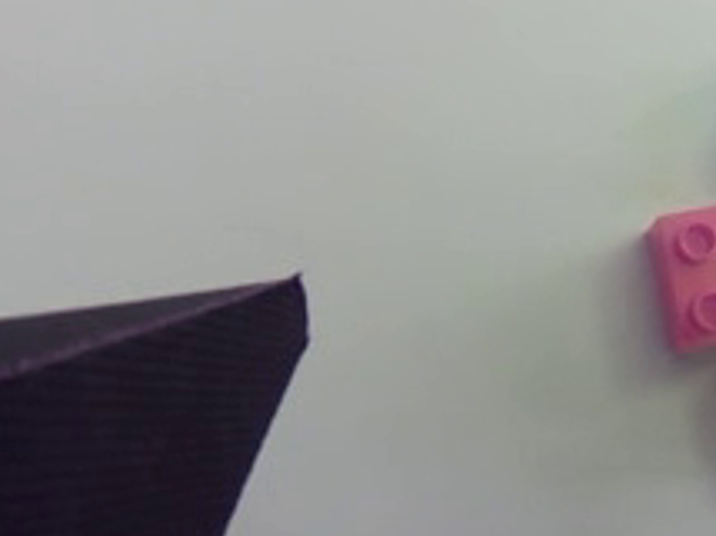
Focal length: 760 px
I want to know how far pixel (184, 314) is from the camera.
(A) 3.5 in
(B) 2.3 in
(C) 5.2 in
(A) 3.5 in
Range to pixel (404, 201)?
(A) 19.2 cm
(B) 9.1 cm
(A) 19.2 cm
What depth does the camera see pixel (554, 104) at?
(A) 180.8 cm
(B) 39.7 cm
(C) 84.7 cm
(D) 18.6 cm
(D) 18.6 cm
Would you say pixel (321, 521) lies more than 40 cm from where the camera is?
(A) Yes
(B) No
(B) No
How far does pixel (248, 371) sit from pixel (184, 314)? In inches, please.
0.8 in
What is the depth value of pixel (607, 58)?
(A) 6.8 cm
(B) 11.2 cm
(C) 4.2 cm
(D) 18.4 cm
(D) 18.4 cm
